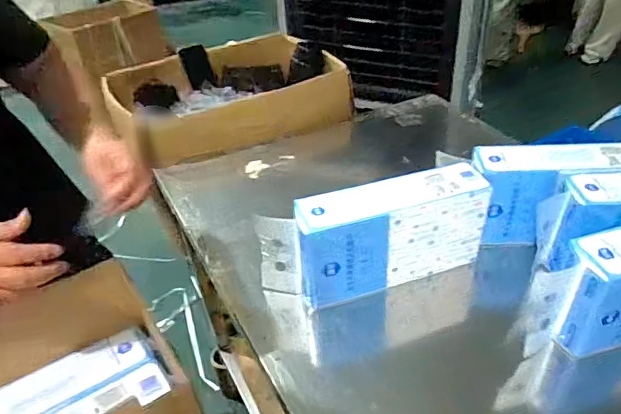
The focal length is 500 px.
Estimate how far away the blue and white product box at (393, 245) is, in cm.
83.1
